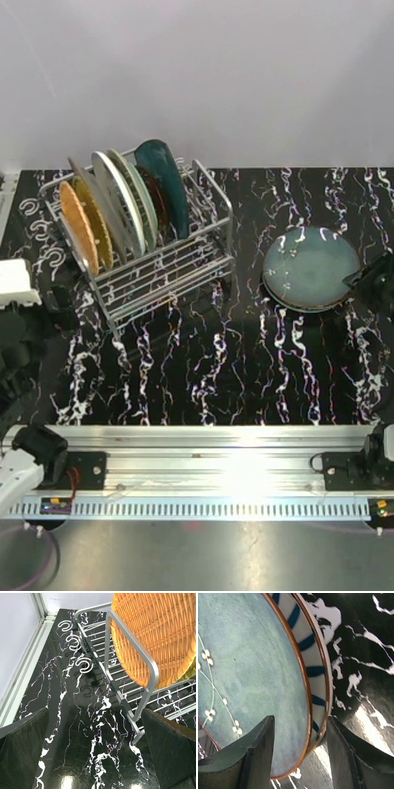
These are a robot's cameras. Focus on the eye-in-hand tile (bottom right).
Would a move to the left bring the gripper in line with the striped plate near x=314, y=668?
=> No.
What is the distance between the camera and the striped plate near x=314, y=668? Tell me briefly.
=> Around 15.2 centimetres.
